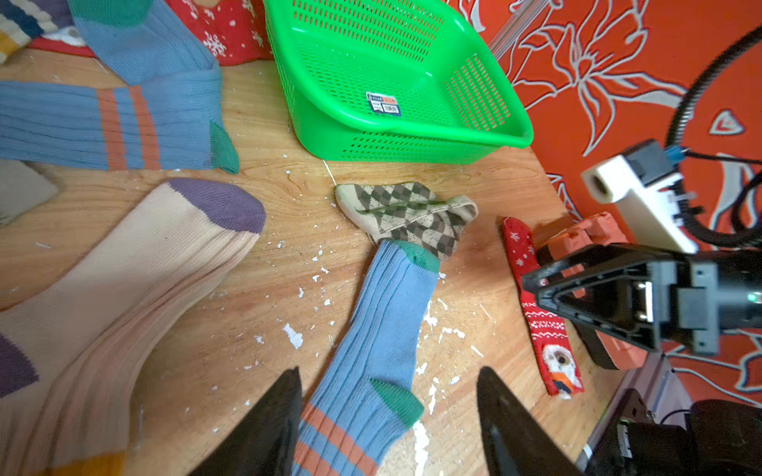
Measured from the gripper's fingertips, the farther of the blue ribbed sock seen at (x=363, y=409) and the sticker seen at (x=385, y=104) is the sticker.
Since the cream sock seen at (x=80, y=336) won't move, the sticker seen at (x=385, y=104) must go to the left in the image to meet it.
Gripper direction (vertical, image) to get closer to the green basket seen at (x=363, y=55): up.
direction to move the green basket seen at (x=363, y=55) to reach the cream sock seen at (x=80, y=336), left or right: left
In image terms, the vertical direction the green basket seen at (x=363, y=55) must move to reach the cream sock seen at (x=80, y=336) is down.
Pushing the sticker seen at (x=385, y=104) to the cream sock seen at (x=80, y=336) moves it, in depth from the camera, closer
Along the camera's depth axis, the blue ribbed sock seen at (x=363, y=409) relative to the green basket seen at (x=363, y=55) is closer.
